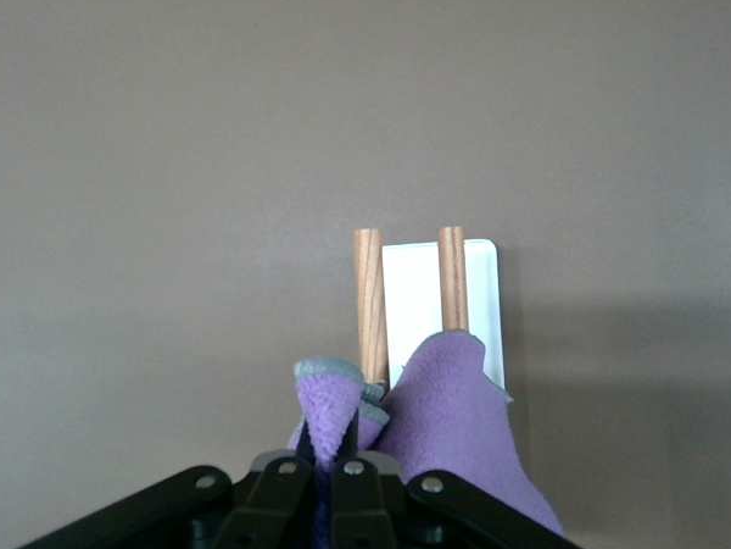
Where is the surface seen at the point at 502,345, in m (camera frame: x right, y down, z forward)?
(0.101, 0.053, 0.350)

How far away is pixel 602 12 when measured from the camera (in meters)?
0.34

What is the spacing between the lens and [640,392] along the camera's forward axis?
1.078ft

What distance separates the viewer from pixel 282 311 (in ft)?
1.29

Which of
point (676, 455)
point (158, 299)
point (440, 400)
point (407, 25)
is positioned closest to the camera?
point (440, 400)

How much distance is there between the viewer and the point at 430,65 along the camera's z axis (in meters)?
0.37

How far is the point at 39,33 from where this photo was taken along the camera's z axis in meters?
0.46

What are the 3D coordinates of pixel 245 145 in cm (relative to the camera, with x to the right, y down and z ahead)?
(-10.3, -11.0, 40.3)

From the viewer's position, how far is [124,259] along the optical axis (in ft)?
1.41

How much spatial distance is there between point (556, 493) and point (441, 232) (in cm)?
22.1

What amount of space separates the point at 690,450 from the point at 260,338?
32.6 cm

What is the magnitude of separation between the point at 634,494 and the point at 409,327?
19.3cm

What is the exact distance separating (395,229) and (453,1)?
182 millimetres

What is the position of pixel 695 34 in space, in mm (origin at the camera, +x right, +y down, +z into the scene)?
(227, -165, 324)

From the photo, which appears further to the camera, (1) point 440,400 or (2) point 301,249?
(2) point 301,249

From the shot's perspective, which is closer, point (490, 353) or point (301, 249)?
point (490, 353)

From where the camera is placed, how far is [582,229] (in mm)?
339

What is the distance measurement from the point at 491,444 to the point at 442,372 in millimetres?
34

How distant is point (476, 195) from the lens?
35.7cm

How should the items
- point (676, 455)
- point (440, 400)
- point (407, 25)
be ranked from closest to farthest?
point (440, 400) < point (676, 455) < point (407, 25)

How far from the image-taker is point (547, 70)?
34.6cm

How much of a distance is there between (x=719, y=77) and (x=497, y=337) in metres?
0.23

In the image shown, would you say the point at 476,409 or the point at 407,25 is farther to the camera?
the point at 407,25
